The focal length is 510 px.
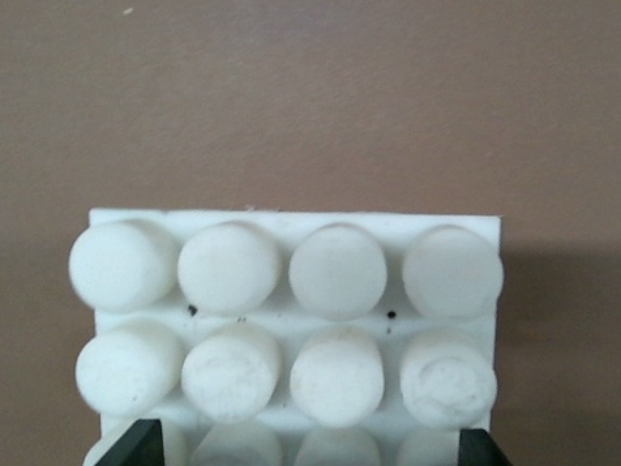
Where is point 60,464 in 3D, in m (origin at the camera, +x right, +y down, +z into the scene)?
(-0.089, 0.082, 0.183)

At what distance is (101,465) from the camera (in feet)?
0.409

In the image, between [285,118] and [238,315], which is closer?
[238,315]

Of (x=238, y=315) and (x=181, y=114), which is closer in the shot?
(x=238, y=315)

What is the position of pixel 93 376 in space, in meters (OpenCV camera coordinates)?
(-0.060, 0.040, 0.142)

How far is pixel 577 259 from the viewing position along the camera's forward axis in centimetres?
15.3

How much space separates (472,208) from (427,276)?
36mm

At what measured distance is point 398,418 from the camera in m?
0.148

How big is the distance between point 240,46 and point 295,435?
122 mm

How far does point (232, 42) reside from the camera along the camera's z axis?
163 millimetres

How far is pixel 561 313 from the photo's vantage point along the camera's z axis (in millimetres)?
155

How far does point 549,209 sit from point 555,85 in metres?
0.038

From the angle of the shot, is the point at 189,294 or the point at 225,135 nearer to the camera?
the point at 189,294

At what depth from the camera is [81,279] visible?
0.144 meters

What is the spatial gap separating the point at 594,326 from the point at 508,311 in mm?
28

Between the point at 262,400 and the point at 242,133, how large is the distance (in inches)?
3.24

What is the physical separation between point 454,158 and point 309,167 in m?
0.046

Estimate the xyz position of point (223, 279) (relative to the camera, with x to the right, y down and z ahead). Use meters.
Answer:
(-0.023, 0.013, 0.140)

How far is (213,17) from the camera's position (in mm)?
163

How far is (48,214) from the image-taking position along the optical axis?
0.176 meters

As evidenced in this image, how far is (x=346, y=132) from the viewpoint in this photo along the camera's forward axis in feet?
0.526
